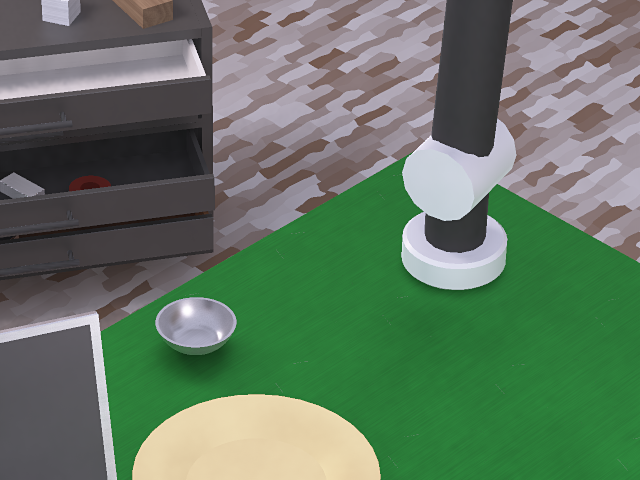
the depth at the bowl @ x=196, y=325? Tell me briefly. Depth: 2.68 meters.
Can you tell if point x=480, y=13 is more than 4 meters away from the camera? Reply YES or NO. NO
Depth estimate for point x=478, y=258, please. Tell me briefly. Estimated at 2.74 meters.
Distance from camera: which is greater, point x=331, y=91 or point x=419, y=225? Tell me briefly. Point x=331, y=91, I'd say.
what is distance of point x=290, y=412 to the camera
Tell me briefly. Looks like 2.56 meters.
